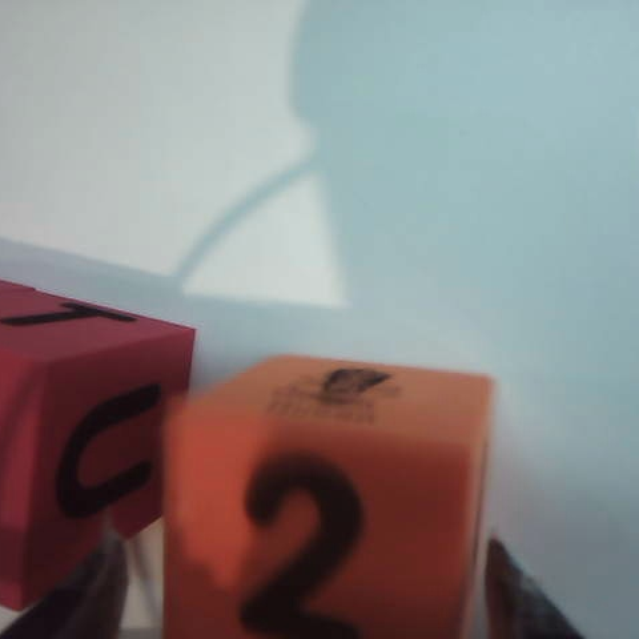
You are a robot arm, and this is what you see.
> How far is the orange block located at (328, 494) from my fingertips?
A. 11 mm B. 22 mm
A.
